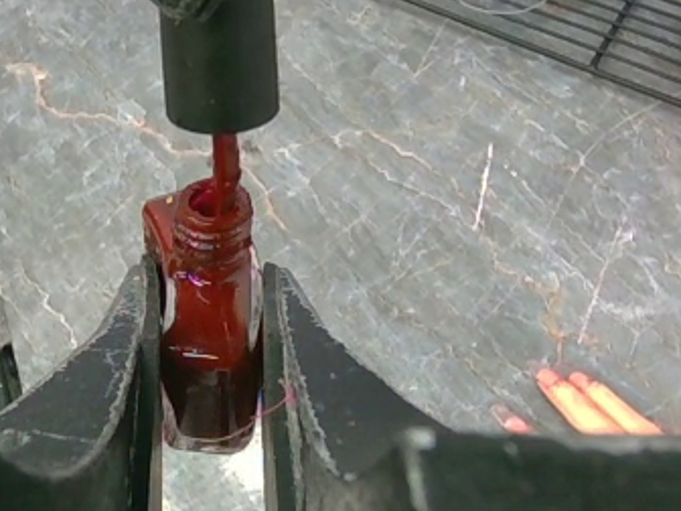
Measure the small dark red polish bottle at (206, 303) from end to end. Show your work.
Physical span: about 4.5 cm
Edge pixels: (194, 184), (222, 450)
Span in pixels = sqrt((222 - 194)^2 + (450 - 184)^2) = 267 px
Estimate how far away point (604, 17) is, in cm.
57.1
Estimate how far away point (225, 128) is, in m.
0.106
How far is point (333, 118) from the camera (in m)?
0.550
